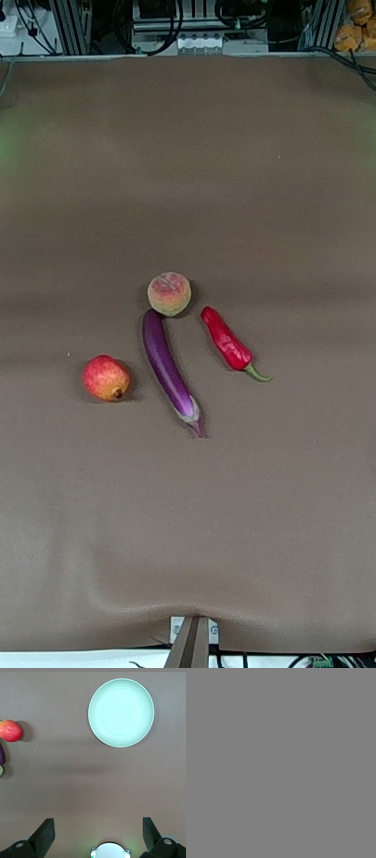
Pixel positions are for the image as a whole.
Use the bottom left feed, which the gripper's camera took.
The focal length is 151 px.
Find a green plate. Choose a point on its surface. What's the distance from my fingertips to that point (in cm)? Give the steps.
Where the fingertips would meet: pixel (98, 820), depth ≈ 16.4 cm
Green plate: pixel (121, 712), depth ≈ 52.7 cm
Forward = object depth − fingertip depth = 52.7 − 16.4 = 36.3 cm
Right of the fingertips ≈ 5.5 cm
Down from the fingertips ≈ -24.7 cm
Straight-line distance = √(forward² + right² + down²) = √(36.3² + 5.5² + (-24.7)²) = 44.2 cm
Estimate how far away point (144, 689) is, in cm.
49.2
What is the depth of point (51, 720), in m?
0.56
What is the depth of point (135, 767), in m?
0.59
